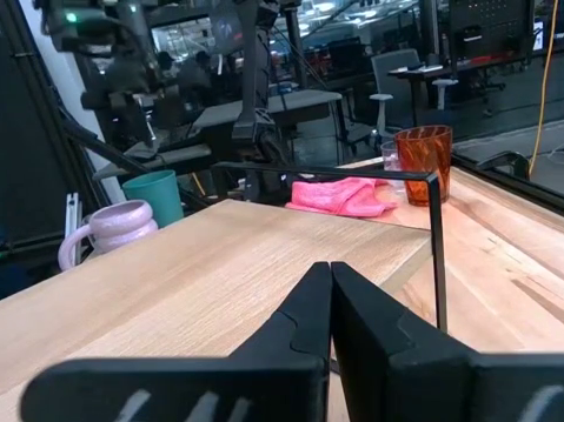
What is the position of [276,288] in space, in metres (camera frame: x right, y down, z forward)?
(-0.003, 0.038, 0.188)

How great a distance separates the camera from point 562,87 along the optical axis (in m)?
4.227

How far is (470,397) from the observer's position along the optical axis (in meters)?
0.036

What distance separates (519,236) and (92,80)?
24.18 inches

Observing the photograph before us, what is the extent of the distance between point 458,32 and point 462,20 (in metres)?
0.064

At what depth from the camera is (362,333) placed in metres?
0.071

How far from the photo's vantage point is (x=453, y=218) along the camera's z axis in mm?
544

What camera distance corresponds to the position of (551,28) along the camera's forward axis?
7.593 ft

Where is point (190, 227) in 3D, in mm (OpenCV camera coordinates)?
(-69, 12, 291)

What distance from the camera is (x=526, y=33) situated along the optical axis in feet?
7.257

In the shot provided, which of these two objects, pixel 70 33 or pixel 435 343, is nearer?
pixel 435 343

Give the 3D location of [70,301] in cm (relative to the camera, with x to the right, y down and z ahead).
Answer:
(-12.1, 5.2, 22.2)

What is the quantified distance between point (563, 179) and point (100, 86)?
10.780 feet

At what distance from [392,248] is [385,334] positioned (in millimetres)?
145

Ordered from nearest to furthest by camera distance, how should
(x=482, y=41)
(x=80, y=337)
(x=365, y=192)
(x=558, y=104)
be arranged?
(x=80, y=337) → (x=365, y=192) → (x=482, y=41) → (x=558, y=104)

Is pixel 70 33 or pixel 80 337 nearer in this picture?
pixel 80 337

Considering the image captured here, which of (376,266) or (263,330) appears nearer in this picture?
(263,330)

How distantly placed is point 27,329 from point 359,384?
0.197 meters

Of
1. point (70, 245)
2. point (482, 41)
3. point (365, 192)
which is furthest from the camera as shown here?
point (482, 41)

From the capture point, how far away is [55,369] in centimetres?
3.6

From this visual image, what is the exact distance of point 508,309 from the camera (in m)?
0.347

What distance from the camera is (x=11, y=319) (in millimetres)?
217

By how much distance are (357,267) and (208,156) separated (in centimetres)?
107.9
